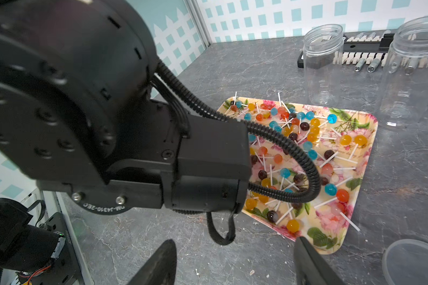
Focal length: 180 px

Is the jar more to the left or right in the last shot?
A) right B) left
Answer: A
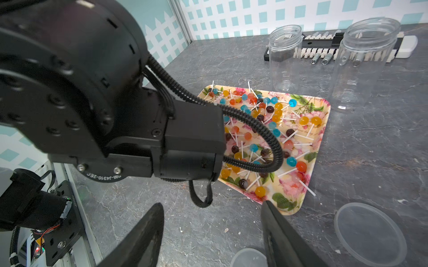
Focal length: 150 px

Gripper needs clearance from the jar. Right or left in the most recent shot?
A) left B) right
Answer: A
